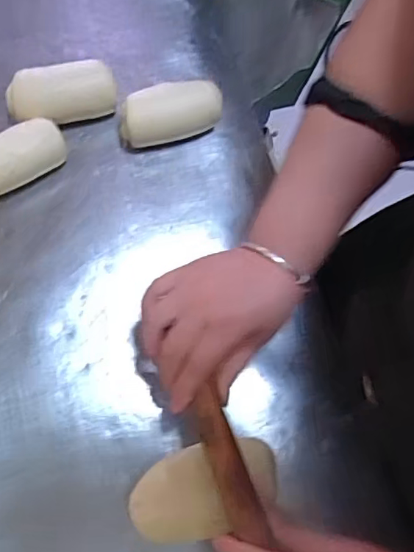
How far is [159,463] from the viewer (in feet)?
1.394

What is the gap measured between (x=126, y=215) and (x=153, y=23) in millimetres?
245

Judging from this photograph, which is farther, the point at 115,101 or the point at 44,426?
the point at 115,101

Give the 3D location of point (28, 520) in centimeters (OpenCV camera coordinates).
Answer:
(-14.5, 19.6, 40.9)

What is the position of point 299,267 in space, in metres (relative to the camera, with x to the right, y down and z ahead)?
(0.064, -0.006, 0.407)

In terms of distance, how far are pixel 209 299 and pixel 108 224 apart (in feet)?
0.529

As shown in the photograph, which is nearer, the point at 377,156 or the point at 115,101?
the point at 377,156

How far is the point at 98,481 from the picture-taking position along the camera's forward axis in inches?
16.75

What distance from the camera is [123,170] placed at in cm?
53.2

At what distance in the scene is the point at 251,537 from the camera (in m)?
0.365

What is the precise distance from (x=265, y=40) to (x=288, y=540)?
667mm

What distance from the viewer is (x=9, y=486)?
414 mm

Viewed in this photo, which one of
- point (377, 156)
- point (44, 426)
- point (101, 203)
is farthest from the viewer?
point (101, 203)

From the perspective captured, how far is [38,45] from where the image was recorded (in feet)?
1.898

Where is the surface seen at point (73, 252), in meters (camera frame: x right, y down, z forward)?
(-0.128, -0.021, 0.491)

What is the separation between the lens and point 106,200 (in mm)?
515

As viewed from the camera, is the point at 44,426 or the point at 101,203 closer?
the point at 44,426

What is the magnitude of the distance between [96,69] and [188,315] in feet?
0.936

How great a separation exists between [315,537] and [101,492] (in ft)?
0.542

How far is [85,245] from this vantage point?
49.5 centimetres

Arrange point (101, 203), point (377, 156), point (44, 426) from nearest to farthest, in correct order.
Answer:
1. point (377, 156)
2. point (44, 426)
3. point (101, 203)

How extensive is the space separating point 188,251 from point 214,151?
0.360 feet

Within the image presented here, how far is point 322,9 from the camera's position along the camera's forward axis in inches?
31.24
